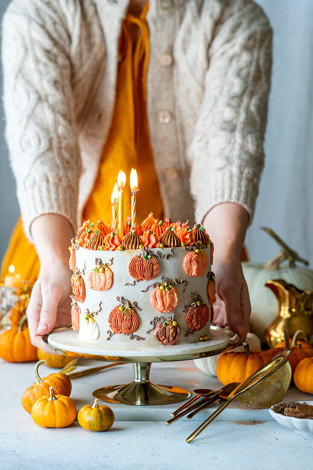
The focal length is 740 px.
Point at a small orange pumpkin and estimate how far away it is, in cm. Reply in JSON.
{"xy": [240, 365], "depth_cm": 100.5}
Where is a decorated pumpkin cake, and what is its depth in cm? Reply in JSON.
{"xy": [142, 283], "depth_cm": 93.7}
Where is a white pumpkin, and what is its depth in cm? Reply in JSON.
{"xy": [213, 359], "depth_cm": 106.9}
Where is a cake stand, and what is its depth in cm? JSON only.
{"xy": [140, 363], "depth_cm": 98.1}
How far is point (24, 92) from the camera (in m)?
1.30
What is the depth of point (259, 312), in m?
1.42
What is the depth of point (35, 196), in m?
1.19
